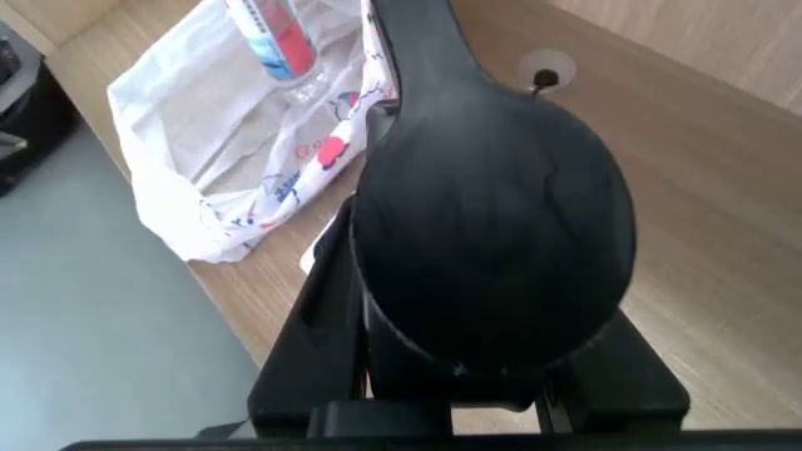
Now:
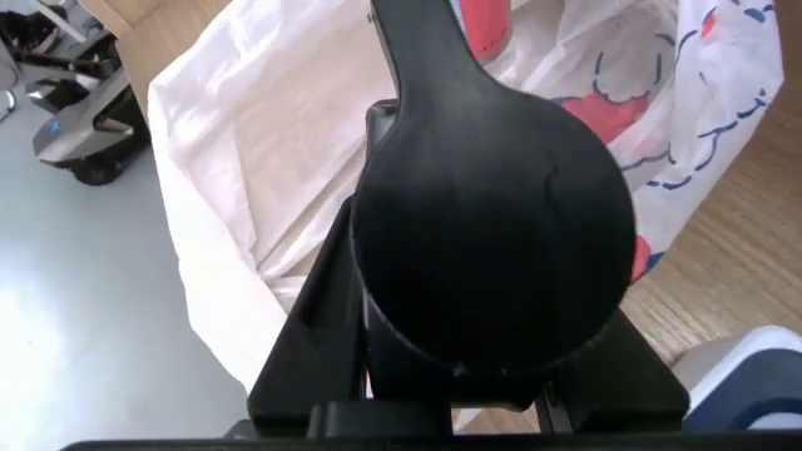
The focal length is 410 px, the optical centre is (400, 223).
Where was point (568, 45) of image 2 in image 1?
[354, 65]
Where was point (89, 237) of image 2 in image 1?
out of view
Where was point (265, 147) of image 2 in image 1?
[180, 125]
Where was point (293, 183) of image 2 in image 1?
[200, 145]
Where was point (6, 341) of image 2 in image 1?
out of view
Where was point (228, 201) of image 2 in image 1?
[159, 155]
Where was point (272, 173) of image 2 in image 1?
[186, 140]
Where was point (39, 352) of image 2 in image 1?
out of view
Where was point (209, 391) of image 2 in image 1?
[132, 379]
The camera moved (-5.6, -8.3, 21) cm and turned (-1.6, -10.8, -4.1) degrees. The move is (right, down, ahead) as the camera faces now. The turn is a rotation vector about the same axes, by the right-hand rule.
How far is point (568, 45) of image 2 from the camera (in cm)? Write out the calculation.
Same point in image 1: (354, 65)
Lens distortion: small
Corrected for the turn = (354, 65) rotated by (1.6, 10.8, 4.1) degrees = (443, 52)
Disparity in x = 443 - 568 = -125 px
Pixels from centre = 443 - 400 = 43 px
Depth = (focal length · move right - pixels from centre · move ahead) / disparity = (410 · (-5.6) - 43 · 21) / (-125) = (-2296 - 903) / (-125) = -3199 / (-125) = 25.6 cm
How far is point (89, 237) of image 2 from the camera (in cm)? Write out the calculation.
Same point in image 1: out of view, so can't triangulate
Depth ≈ 144.7 cm
